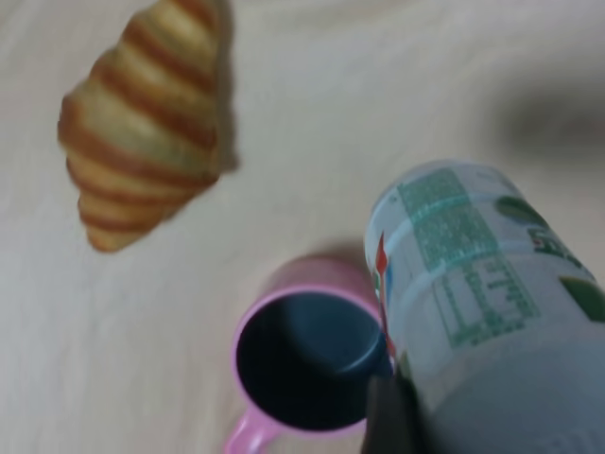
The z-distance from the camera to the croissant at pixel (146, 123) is 26 cm.
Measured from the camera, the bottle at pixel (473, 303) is 11 cm away.
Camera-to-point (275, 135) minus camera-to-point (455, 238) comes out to 17 cm.
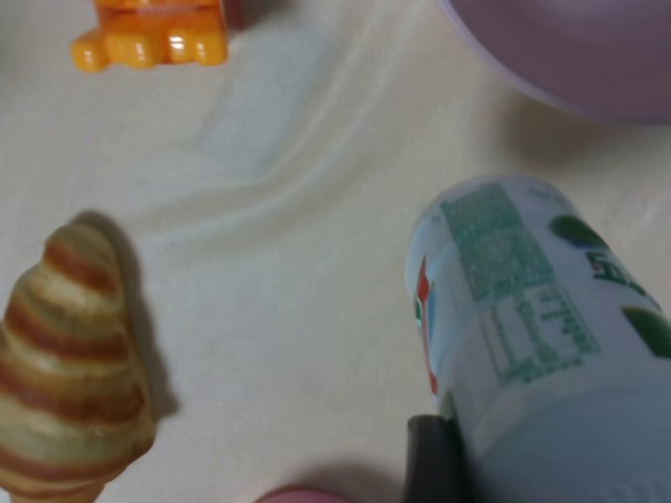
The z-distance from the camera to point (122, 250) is 27 cm.
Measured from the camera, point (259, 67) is 24 cm away.
